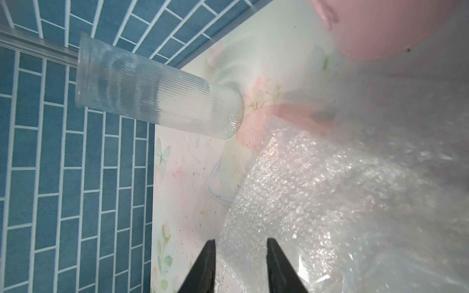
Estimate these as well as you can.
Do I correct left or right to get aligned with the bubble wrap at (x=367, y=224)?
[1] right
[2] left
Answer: [1]
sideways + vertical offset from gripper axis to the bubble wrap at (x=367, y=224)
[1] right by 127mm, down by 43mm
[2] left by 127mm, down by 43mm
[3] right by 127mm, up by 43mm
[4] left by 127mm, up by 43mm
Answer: [1]
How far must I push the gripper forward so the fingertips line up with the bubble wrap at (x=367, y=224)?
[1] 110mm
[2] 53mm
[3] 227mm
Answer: [2]
